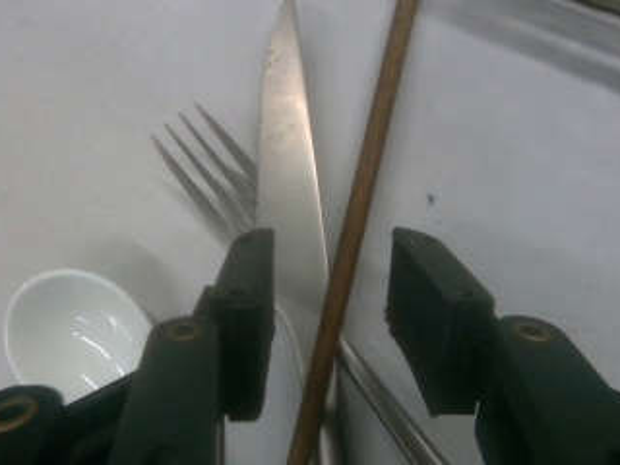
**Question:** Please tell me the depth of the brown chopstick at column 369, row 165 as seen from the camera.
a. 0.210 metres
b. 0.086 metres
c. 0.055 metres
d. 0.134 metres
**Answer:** d

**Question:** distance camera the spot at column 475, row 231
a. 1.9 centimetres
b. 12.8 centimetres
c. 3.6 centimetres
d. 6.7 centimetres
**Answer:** b

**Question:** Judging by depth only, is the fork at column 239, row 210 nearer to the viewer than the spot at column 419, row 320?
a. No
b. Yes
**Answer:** a

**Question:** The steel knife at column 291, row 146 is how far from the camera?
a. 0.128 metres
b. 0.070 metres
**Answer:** a

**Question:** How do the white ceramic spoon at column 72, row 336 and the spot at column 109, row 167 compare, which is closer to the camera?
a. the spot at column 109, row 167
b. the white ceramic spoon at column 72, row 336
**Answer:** b

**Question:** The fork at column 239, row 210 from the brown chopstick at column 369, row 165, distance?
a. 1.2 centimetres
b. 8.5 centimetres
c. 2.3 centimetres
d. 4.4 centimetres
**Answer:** d

